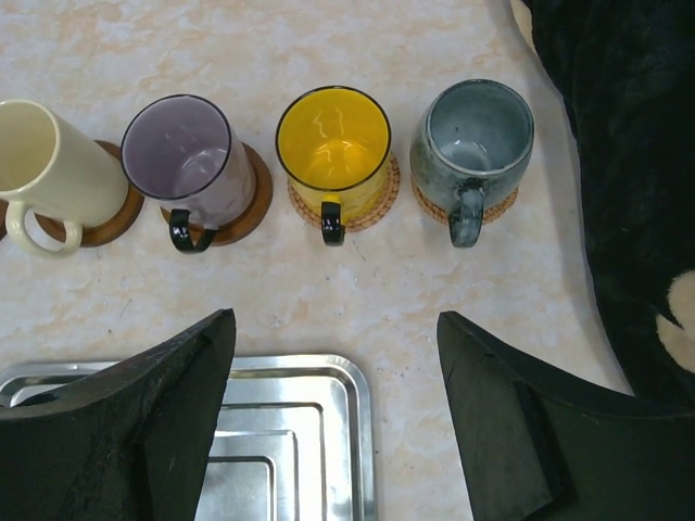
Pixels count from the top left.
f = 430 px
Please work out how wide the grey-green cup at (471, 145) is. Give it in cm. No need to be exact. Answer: The grey-green cup at (471, 145): about 9cm.
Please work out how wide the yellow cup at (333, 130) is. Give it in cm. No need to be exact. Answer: The yellow cup at (333, 130): about 8cm.
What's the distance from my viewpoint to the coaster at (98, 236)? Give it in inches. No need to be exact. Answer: Around 16in.
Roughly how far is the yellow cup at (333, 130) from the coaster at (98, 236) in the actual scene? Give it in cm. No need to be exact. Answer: ~25cm
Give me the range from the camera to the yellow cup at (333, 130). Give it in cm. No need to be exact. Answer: Somewhere near 38cm.
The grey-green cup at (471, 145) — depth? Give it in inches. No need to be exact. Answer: Depth: 15in.
